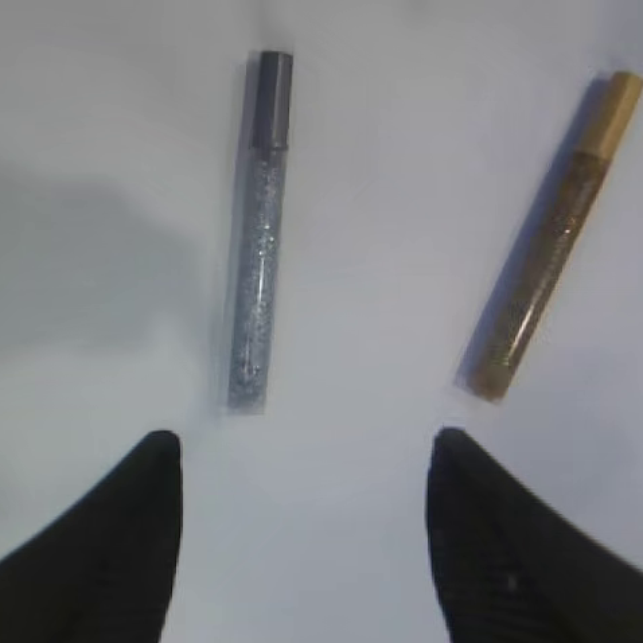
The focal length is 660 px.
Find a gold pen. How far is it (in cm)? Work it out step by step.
Pixel: (553, 236)
Opposite edges: (481, 395), (632, 73)
Span in pixels = √((632 - 481)² + (395 - 73)²) = 356 px
Real span ≈ 12.6 cm
Distance from the camera = focal length · real span / span in pixels = 660 · 12.6 / 356 = 23.4 cm
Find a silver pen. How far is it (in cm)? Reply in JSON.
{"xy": [261, 229], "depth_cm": 23.3}
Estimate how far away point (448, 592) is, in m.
0.107
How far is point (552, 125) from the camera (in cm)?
24.4
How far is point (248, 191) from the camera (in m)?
0.231
